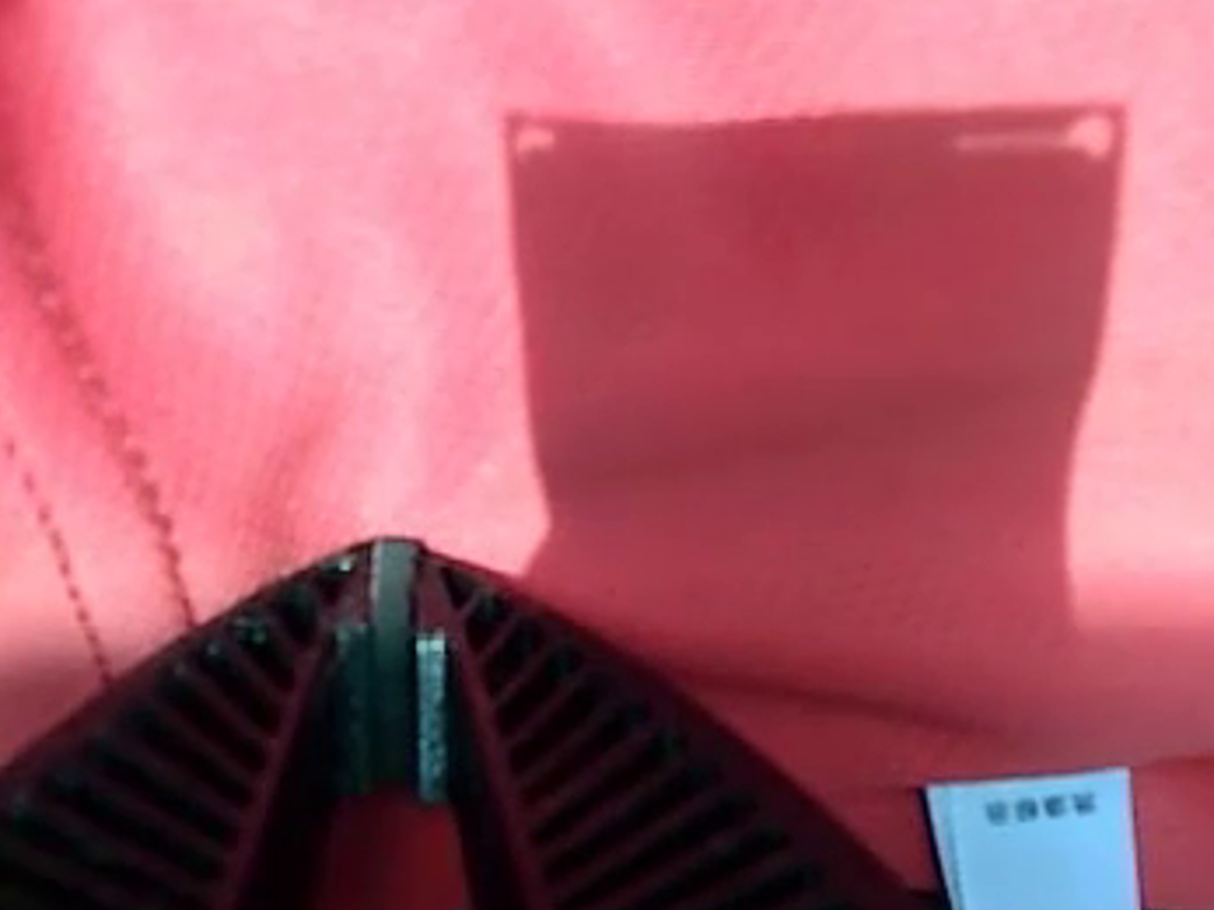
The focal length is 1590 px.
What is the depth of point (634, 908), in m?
0.087
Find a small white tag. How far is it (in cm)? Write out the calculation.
Location: (1037, 852)
Opposite edges: (942, 873), (1134, 856)
Apparent size = √((1134 − 942)² + (873 − 856)²) = 193 px
Actual size ≈ 1.6 cm
Depth = focal length × actual size ÷ apparent size = 1590 × 1.6 ÷ 193 = 13.2 cm
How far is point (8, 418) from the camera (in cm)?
11.4
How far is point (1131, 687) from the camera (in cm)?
12.9
